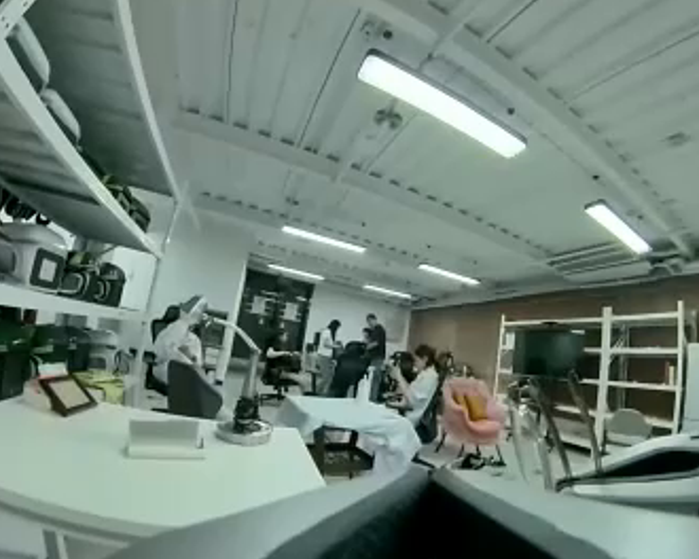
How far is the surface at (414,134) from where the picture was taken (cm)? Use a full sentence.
The distance between the lens and the surface at (414,134) is 262.6 cm.
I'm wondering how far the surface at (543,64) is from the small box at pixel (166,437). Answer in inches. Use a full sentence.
Between the small box at pixel (166,437) and the surface at (543,64), the distance is 97.6 in.
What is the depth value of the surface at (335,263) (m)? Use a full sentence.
The surface at (335,263) appears at a camera distance of 5.235 m.
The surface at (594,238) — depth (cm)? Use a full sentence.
The distance from the camera to the surface at (594,238) is 332.4 cm.
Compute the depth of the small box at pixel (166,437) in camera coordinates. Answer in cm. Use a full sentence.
The estimated depth of the small box at pixel (166,437) from the camera is 65.1 cm.
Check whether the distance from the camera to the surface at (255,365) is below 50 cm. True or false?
False.
